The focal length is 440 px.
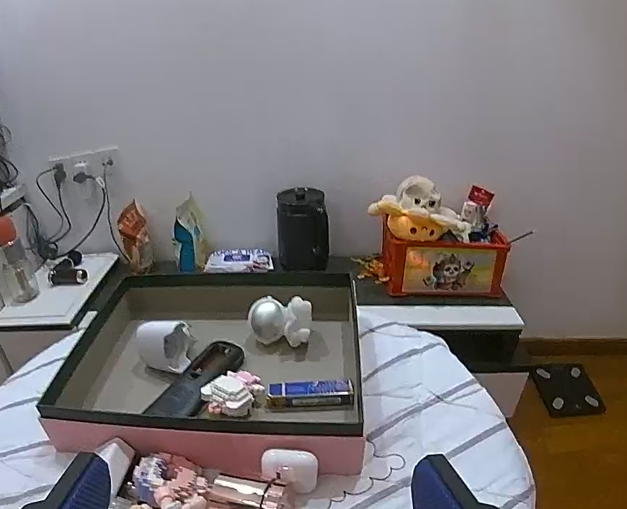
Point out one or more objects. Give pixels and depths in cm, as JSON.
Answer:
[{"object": "scale", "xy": [568, 390], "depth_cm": 134.4}, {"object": "pink block toy", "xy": [228, 394], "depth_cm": 36.6}, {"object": "rose-gold cylinder", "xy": [245, 502], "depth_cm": 26.3}, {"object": "white earbud case", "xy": [290, 469], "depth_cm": 29.5}, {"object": "blue packet", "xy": [309, 394], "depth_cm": 38.6}, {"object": "pink box", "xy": [194, 448], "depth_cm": 31.6}]

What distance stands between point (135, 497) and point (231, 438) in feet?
0.310

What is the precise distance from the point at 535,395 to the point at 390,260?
0.745 metres

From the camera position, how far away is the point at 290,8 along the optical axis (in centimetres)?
107.0

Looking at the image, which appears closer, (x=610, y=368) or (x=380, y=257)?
(x=380, y=257)

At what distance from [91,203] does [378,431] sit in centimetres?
121.7

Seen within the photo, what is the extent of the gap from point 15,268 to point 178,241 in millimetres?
484

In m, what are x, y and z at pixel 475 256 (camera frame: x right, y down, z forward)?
(0.422, -0.008, 1.113)

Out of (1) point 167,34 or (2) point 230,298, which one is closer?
(2) point 230,298

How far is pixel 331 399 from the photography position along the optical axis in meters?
0.389

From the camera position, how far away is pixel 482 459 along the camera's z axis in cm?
33.0

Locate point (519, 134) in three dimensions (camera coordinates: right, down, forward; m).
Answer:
(0.619, -0.382, 1.212)

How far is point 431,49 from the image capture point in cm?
111.6

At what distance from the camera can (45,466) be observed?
1.024 ft

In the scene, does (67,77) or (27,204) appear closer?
(67,77)

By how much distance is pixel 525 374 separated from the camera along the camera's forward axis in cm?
110.1

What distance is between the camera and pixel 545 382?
1.385m

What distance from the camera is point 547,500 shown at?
970 mm
